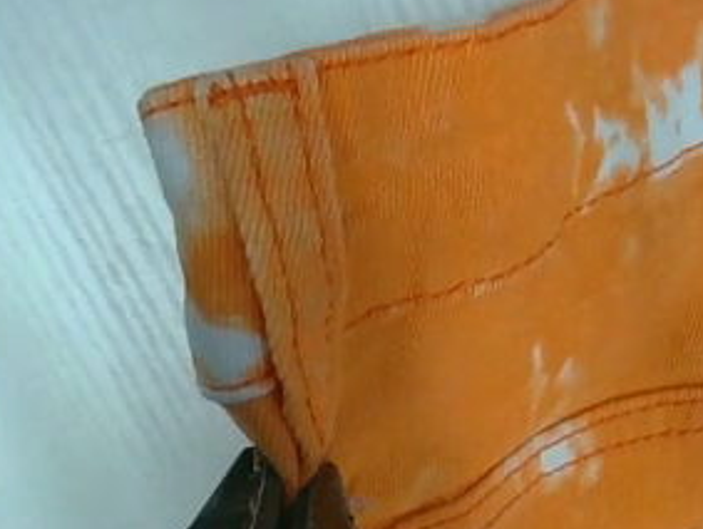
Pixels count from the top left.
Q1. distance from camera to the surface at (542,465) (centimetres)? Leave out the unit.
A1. 20.1

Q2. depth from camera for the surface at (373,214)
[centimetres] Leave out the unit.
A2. 17.9

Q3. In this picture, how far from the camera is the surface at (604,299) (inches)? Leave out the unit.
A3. 8.2

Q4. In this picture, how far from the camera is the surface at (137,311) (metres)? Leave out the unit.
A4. 0.230

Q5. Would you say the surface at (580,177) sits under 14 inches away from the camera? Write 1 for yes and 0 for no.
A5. 1

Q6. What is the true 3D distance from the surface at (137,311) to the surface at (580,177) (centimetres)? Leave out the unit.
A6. 10.5

